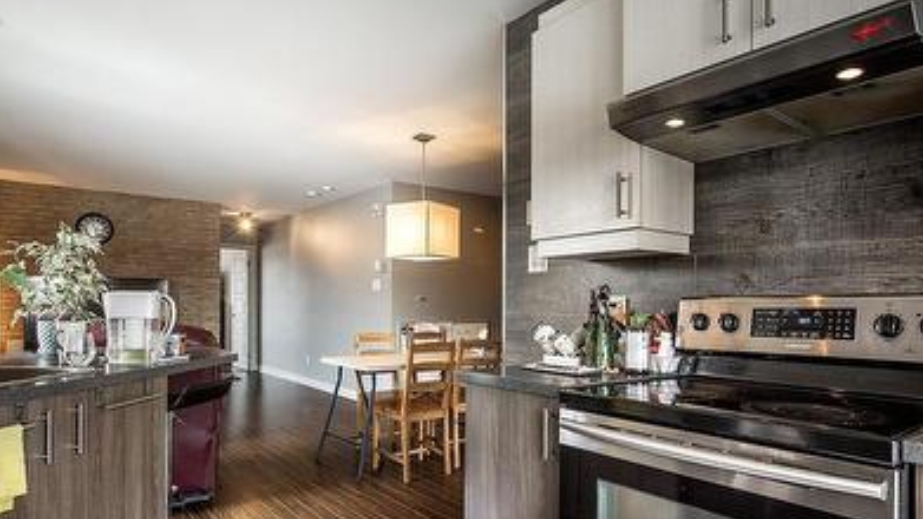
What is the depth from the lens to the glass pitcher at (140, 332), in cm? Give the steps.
Opposite edges: (140, 290), (140, 364)
Actual size across the view ≈ 25.3 cm
Size in the image = 364 - 290 = 74 px
Focal length ≈ 590 px
Depth = focal length × actual size / size in the image = 590 × 25.3 / 74 = 201.7 cm
